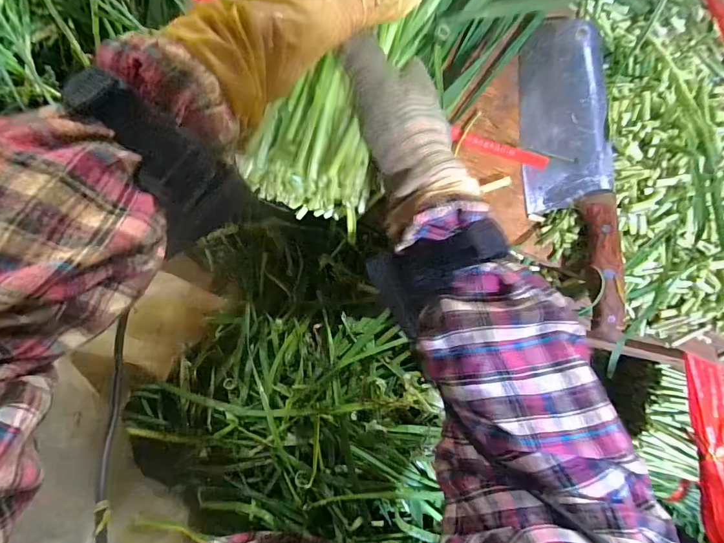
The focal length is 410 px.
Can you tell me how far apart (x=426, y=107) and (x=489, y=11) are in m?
0.210

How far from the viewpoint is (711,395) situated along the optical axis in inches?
17.13

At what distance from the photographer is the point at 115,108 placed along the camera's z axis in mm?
165

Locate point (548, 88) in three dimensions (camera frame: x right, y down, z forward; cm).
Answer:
(17.4, -17.2, 39.8)

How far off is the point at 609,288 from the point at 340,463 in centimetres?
29.1

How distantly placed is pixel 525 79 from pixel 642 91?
10.3cm

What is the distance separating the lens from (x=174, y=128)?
18.3 centimetres

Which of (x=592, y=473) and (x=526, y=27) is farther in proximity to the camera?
(x=526, y=27)

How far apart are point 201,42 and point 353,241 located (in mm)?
193

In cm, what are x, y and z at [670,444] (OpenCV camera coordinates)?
(41.1, 23.3, 55.1)

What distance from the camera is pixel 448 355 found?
24.5 centimetres

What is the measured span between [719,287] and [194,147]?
0.476m

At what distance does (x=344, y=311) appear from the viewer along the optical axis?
16.64 inches

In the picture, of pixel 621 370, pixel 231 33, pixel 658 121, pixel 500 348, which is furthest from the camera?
pixel 621 370

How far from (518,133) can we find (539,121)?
21mm

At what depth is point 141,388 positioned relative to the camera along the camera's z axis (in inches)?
15.65

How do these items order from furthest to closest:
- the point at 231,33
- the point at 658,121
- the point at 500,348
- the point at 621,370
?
the point at 621,370 → the point at 658,121 → the point at 500,348 → the point at 231,33

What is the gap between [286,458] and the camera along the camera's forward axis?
379 millimetres

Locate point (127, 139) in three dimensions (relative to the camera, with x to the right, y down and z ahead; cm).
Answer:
(-10.1, -5.6, 17.2)

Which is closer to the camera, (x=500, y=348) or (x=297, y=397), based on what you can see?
(x=500, y=348)

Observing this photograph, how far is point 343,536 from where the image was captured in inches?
14.84

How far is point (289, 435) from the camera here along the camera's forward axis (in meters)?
0.390

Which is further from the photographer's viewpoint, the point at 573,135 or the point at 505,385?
the point at 573,135
